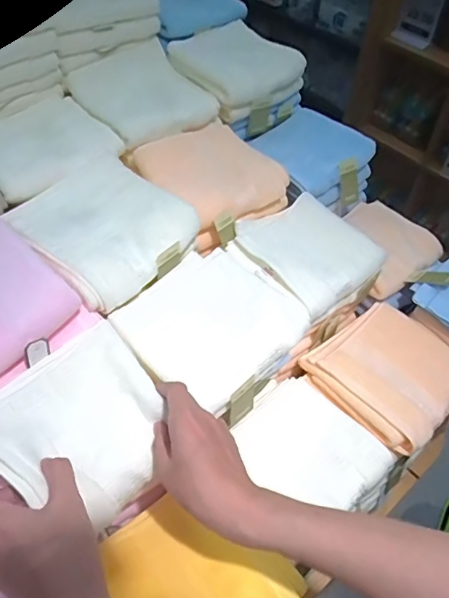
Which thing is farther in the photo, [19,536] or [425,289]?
[425,289]

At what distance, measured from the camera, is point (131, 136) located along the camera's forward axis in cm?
75.4

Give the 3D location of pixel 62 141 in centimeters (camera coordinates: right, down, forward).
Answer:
(-23.0, -22.5, 68.4)

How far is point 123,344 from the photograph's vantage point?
1.740 feet

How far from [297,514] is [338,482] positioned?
0.651 feet

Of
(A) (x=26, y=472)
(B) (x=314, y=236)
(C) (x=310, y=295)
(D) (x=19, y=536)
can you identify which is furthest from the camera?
(B) (x=314, y=236)

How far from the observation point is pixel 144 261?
587mm

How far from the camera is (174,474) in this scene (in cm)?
43.9

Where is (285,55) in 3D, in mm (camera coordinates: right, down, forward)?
(107, -432, 851)

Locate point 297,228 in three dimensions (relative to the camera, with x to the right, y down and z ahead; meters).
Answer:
(0.109, -0.104, 0.716)

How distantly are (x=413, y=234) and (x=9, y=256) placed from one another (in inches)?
26.22

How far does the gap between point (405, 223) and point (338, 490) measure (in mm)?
515

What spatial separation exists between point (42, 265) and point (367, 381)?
0.445 meters

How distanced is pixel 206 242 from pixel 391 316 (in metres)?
0.306

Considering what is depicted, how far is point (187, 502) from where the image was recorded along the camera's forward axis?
1.382 ft

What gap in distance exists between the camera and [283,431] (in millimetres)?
638

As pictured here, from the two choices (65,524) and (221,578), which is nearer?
(65,524)

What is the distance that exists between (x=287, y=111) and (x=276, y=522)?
744 mm

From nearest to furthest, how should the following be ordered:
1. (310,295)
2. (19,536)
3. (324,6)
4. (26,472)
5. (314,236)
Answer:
(19,536), (26,472), (310,295), (314,236), (324,6)

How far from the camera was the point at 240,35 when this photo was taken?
2.868 feet

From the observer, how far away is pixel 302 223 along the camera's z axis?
28.59 inches

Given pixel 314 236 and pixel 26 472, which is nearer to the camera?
pixel 26 472

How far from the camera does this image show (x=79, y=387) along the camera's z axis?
19.86 inches
